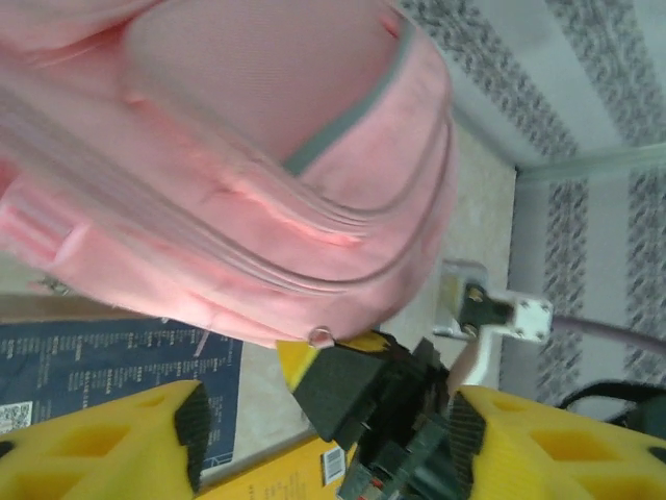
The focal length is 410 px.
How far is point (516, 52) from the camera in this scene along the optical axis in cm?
54.5

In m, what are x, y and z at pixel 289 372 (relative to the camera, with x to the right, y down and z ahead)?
(-0.021, 0.068, 0.233)

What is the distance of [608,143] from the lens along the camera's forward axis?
2.357ft

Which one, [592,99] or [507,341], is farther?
[507,341]

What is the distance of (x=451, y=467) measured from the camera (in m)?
0.208

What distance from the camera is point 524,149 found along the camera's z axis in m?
0.783

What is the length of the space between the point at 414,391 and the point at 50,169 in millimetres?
199

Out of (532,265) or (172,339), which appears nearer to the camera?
(172,339)

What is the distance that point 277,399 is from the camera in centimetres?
40.0

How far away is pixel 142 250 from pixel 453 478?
7.40 inches

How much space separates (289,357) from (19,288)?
0.587ft

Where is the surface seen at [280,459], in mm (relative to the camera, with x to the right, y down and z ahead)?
(-43, 195, 386)

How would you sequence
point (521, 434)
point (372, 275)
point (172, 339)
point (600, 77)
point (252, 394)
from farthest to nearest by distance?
point (600, 77), point (252, 394), point (172, 339), point (372, 275), point (521, 434)

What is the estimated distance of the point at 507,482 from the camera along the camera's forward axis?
0.066 metres

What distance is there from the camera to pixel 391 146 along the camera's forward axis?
0.704 feet

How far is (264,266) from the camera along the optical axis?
0.609ft

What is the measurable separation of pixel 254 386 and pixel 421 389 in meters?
0.204

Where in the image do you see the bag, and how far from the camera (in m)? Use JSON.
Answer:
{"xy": [260, 156], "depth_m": 0.175}
